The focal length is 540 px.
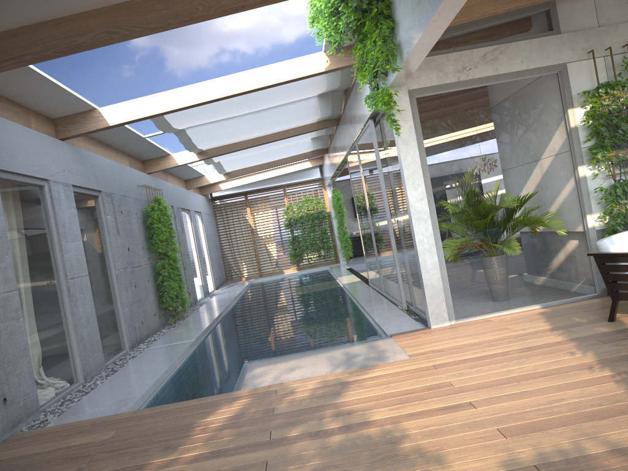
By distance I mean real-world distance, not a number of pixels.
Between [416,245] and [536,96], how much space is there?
2.16 meters

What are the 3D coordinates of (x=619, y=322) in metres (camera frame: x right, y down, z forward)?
(2.76, 0.78, 4.91)

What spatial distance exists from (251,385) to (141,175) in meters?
6.79

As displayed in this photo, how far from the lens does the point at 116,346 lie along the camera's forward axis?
312 inches

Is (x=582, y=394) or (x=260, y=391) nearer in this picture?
(x=582, y=394)

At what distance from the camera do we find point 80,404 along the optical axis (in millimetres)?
5541

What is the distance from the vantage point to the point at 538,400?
3.43 m

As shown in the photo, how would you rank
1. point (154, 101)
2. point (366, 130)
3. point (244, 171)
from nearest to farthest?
point (154, 101)
point (366, 130)
point (244, 171)

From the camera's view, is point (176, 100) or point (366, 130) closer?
point (176, 100)

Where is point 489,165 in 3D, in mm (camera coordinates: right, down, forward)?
(1974, -789, 6110)

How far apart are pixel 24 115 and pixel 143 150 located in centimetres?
400

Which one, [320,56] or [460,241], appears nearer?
[460,241]

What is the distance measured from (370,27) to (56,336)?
4.77m

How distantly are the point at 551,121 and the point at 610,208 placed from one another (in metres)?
1.15

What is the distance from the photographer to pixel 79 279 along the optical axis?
6.86 meters

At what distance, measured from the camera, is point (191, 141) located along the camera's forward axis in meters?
10.2

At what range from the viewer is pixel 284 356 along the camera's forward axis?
6.41 m

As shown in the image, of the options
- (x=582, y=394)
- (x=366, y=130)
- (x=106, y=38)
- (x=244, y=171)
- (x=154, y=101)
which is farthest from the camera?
(x=244, y=171)

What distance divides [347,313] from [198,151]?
498 centimetres

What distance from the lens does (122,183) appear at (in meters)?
9.40

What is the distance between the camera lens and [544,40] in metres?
6.06

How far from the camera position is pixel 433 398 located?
12.5ft

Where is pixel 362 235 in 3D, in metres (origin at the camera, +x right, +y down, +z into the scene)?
(0.98, -0.01, 10.94)
